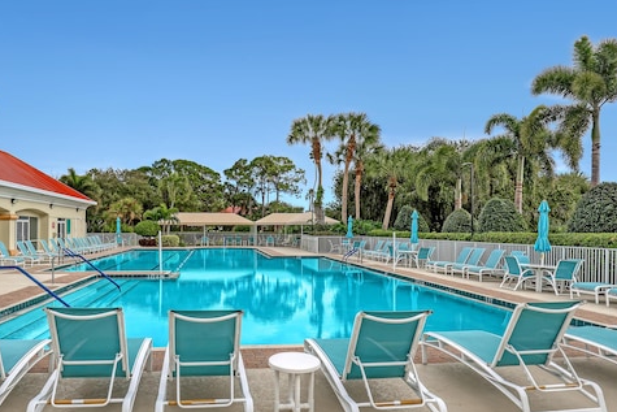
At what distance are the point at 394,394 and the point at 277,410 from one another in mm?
1096

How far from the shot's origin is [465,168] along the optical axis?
29.8 m

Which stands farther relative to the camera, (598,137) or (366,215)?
(366,215)

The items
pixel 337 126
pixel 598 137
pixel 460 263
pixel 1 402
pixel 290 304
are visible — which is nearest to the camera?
pixel 1 402

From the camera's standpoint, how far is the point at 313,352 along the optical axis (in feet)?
13.9

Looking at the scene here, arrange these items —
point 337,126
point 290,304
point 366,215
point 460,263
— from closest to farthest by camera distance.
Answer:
point 290,304
point 460,263
point 337,126
point 366,215

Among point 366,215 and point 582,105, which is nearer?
point 582,105

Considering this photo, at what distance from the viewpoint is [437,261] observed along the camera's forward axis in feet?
52.0

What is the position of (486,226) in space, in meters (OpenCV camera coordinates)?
(7.72, 0.91, 20.65)

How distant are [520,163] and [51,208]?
25.7 m

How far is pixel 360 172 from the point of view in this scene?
34955 millimetres

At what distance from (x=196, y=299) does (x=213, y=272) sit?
6.30 meters

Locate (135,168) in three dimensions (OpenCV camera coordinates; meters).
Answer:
(-19.53, -4.24, 51.38)

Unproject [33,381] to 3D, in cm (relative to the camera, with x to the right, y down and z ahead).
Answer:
(-248, 158, 404)

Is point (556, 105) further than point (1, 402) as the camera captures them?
Yes

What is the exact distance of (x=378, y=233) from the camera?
89.1ft

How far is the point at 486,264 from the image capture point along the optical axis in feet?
44.2

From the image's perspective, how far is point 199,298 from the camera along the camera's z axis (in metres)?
12.2

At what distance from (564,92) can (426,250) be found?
875 centimetres

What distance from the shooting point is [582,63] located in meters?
19.0

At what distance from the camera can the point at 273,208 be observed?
53.7 m

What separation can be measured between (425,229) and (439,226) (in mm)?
5117

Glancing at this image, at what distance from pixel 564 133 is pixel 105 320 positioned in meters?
20.3
